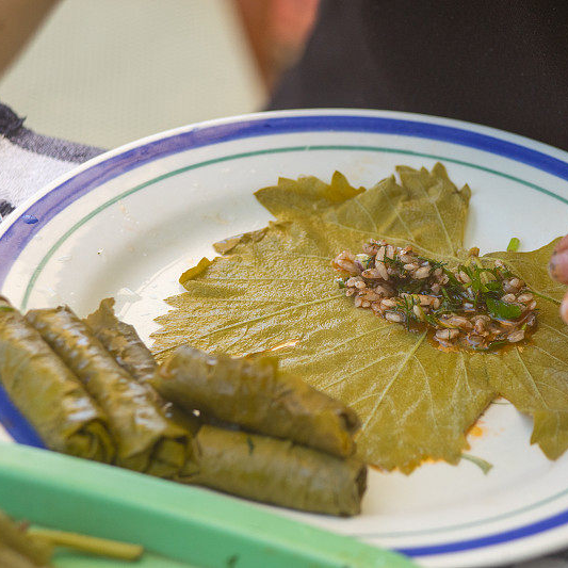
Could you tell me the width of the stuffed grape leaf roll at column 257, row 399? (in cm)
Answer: 2.2 centimeters
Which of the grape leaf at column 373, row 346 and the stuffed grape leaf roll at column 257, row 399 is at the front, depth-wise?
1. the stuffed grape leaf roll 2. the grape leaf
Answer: 1. the stuffed grape leaf roll
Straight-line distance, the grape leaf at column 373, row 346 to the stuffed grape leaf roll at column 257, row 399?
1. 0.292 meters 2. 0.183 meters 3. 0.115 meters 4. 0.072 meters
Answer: 4. 0.072 meters
